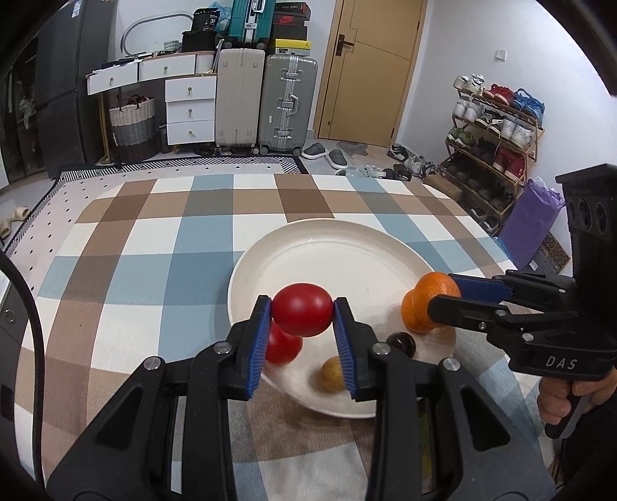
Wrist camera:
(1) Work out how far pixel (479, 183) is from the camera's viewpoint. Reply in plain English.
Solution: Around 1.36m.
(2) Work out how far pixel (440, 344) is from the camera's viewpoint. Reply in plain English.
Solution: Around 0.18m.
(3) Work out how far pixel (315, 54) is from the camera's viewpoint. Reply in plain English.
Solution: Around 1.68m.
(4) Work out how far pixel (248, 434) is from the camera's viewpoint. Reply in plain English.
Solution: Around 0.13m.
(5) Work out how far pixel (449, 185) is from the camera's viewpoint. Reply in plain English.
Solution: Around 1.48m.
